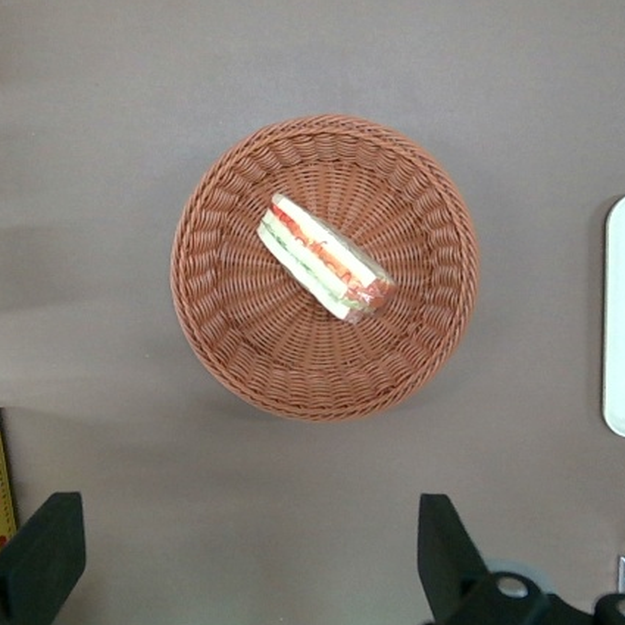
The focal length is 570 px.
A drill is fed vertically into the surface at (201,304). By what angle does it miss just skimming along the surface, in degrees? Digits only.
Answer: 31
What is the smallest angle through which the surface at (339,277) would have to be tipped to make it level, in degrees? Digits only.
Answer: 38
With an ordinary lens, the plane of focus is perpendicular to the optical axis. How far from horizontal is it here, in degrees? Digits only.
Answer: 10
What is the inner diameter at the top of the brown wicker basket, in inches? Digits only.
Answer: 10.8
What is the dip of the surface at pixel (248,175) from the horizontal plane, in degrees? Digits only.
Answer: 59
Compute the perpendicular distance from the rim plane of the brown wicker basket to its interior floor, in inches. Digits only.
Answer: 1.8
